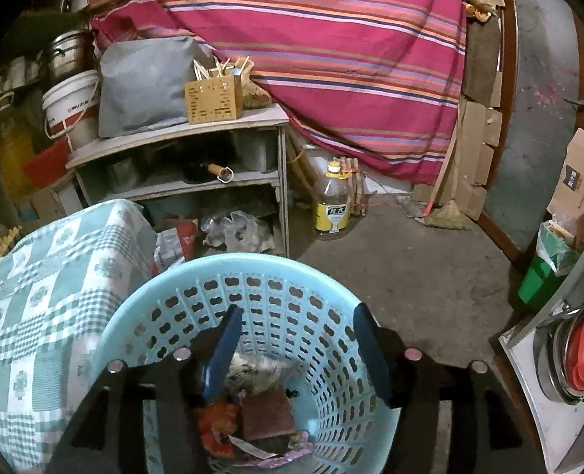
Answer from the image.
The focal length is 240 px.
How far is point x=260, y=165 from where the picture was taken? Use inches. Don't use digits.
twenty-nine inches
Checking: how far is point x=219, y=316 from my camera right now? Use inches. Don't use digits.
eleven inches
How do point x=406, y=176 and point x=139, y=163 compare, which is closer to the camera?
point x=139, y=163
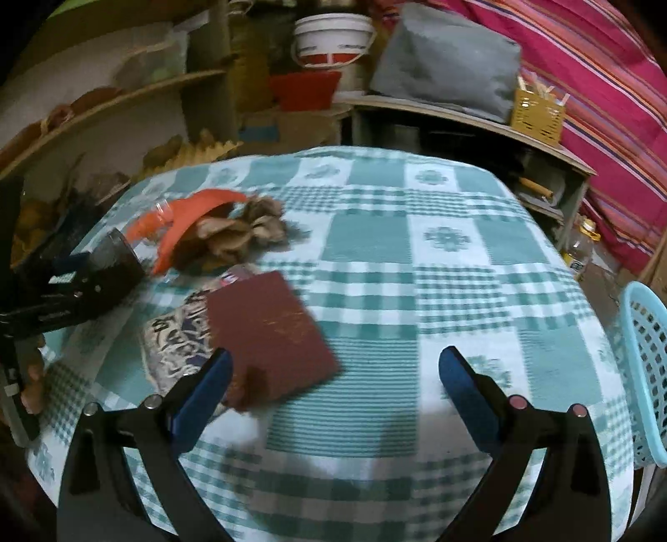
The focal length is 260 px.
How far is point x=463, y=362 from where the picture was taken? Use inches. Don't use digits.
three inches
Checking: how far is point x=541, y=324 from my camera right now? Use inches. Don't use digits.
six inches
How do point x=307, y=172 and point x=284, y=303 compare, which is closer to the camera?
point x=284, y=303
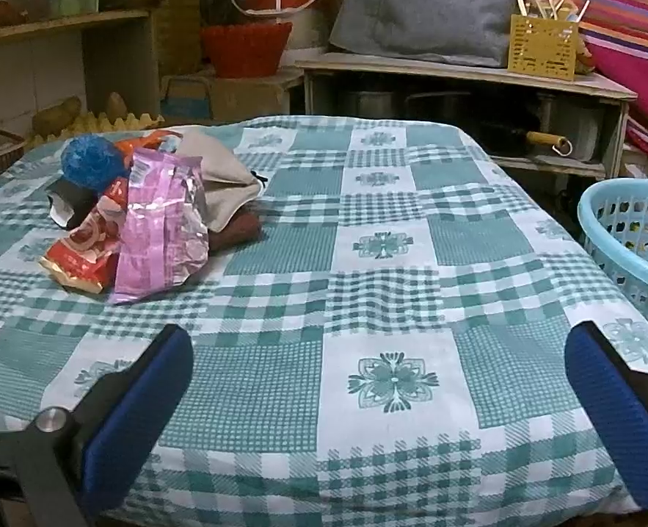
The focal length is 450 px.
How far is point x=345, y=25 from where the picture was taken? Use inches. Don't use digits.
forty-three inches
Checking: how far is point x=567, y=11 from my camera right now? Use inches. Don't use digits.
thirty inches
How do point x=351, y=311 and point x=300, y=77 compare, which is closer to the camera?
point x=351, y=311
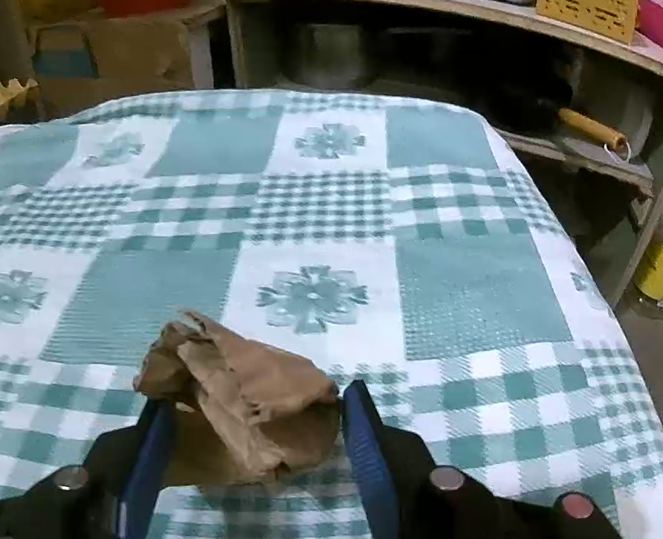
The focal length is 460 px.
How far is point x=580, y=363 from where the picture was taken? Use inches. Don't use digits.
seven inches
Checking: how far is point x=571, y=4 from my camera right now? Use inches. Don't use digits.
twenty inches
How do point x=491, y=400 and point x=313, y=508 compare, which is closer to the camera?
point x=313, y=508
